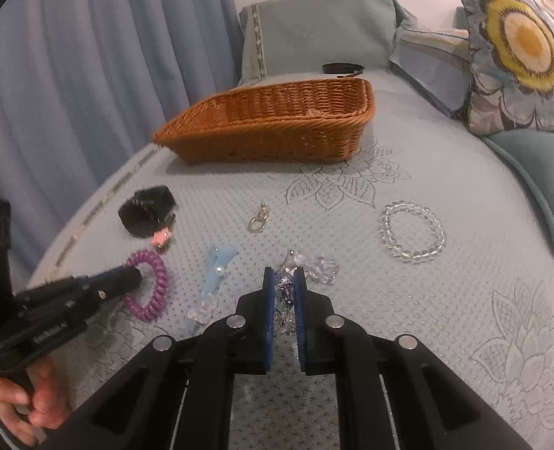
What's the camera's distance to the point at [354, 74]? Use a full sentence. Seen from the camera, the point at [354, 74] lies at a depth of 27.5 inches.
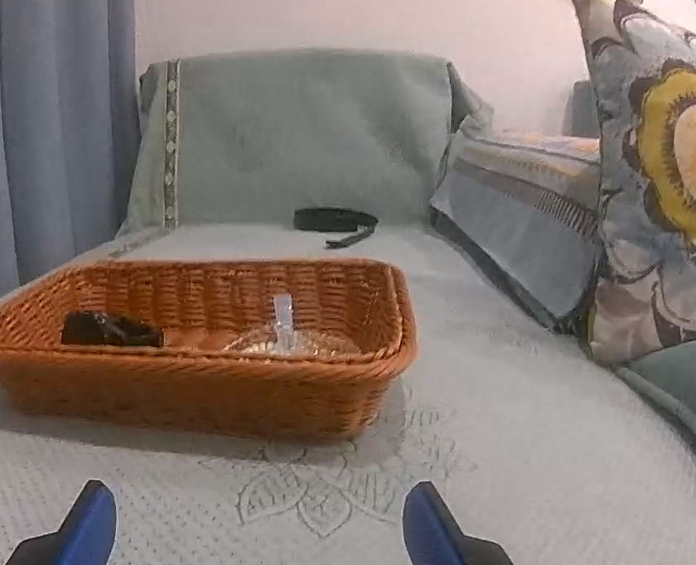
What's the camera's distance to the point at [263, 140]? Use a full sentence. Seen from the camera, the point at [263, 140] lies at a depth of 46.7 inches.
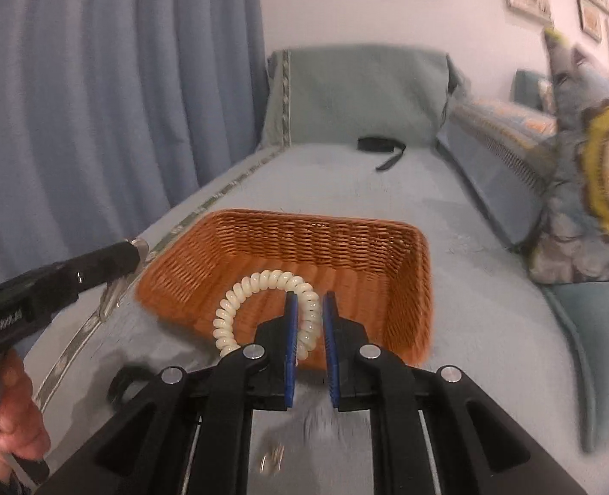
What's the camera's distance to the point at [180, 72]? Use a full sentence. Seen from the camera, the point at [180, 72] lies at a depth of 24.0 inches.
